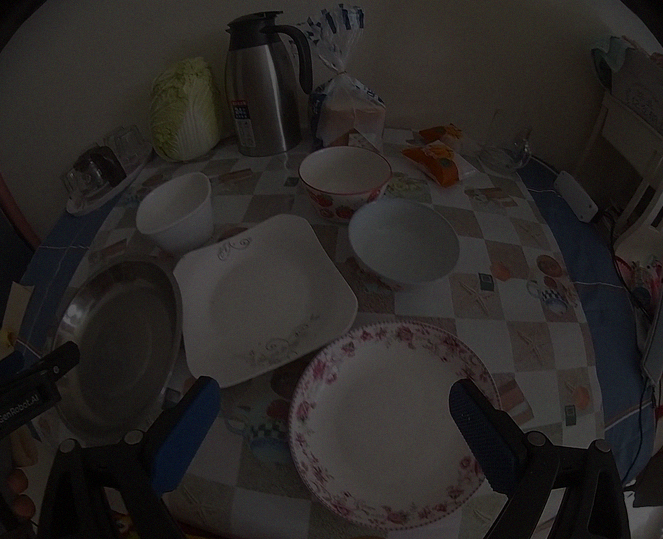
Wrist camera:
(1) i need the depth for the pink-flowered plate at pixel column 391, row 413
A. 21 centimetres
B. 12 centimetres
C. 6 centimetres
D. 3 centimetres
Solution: A. 21 centimetres
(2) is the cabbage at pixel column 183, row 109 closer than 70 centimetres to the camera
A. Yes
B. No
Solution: A. Yes
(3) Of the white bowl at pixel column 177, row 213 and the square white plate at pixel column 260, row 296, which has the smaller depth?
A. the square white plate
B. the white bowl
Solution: A. the square white plate
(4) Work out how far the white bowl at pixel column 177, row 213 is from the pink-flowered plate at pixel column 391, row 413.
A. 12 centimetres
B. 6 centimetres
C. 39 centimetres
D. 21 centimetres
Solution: C. 39 centimetres
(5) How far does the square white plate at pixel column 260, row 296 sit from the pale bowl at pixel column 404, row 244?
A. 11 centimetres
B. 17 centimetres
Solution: B. 17 centimetres
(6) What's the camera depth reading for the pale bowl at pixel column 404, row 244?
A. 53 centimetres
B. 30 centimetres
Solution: B. 30 centimetres
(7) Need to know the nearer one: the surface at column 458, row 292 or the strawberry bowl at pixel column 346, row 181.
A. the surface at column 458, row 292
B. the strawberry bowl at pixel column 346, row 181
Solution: A. the surface at column 458, row 292
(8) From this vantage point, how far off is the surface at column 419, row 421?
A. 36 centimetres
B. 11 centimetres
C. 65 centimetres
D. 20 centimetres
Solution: D. 20 centimetres
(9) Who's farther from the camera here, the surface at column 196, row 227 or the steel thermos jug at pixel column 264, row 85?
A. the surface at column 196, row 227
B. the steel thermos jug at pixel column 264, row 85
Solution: B. the steel thermos jug at pixel column 264, row 85
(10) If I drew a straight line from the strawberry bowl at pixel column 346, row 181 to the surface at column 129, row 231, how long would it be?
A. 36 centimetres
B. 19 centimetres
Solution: A. 36 centimetres
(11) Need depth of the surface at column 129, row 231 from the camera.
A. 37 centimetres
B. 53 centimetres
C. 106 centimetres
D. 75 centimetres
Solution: A. 37 centimetres
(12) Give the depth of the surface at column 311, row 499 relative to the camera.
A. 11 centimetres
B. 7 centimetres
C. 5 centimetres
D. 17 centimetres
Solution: D. 17 centimetres
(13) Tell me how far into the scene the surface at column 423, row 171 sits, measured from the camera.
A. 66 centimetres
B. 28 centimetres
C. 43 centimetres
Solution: C. 43 centimetres
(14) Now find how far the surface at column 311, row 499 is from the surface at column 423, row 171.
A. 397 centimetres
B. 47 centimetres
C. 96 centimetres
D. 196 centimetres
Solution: B. 47 centimetres
